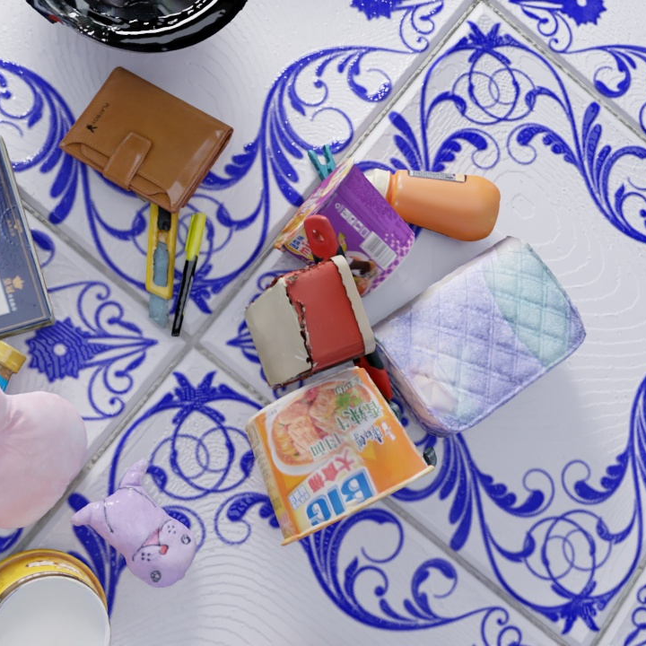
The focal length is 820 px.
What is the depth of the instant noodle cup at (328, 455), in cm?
73.0
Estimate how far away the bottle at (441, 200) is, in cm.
82.8
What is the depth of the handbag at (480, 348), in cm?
80.6
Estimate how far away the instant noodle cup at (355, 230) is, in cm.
78.6
